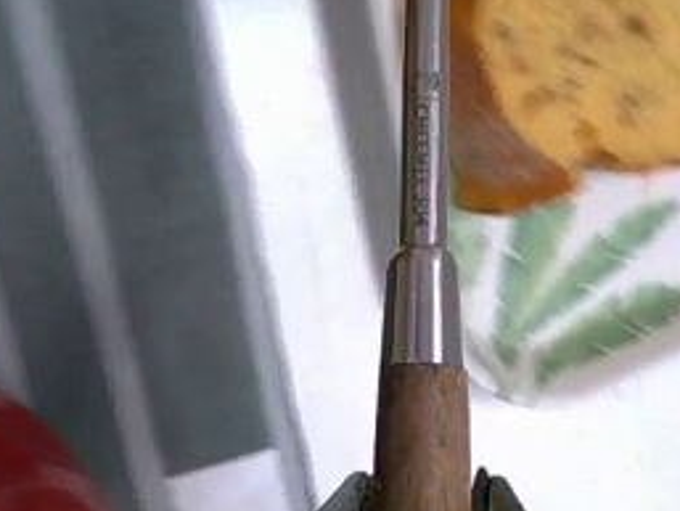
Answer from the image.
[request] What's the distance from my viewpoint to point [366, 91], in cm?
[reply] 23.3
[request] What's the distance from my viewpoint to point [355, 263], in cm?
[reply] 24.4
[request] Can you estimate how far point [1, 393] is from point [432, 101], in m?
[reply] 0.118
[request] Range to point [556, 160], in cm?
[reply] 22.5
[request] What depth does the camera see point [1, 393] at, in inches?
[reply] 8.3
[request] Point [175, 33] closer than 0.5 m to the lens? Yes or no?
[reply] yes
